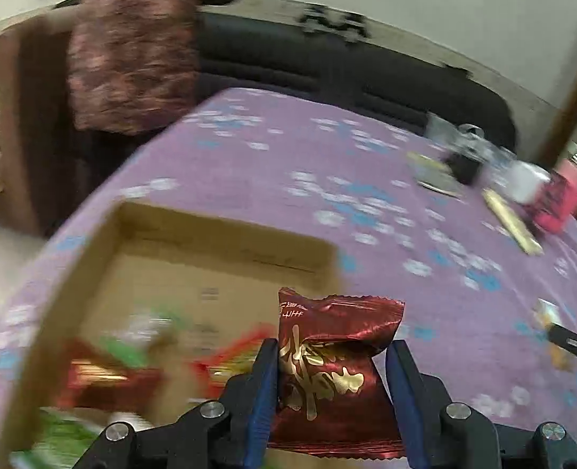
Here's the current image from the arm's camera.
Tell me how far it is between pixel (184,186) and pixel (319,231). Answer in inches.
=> Roughly 6.2in in a straight line.
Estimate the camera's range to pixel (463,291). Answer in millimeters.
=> About 318mm.
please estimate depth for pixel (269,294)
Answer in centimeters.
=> 26.5cm.
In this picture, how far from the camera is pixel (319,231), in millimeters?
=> Approximately 346mm.
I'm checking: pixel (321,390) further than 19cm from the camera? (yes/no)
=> no
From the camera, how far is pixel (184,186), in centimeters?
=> Pixel (184,186) sits about 35.0cm away.
